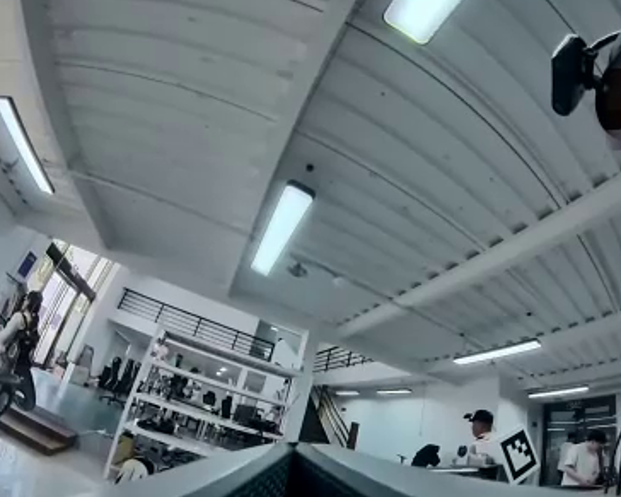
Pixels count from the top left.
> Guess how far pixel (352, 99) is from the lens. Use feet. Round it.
5 feet
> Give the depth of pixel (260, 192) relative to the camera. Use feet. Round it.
6 feet
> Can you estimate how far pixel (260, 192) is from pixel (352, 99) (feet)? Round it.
3 feet
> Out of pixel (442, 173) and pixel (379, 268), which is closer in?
pixel (442, 173)
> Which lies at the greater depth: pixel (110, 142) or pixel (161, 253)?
pixel (161, 253)
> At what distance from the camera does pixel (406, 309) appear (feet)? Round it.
9 feet
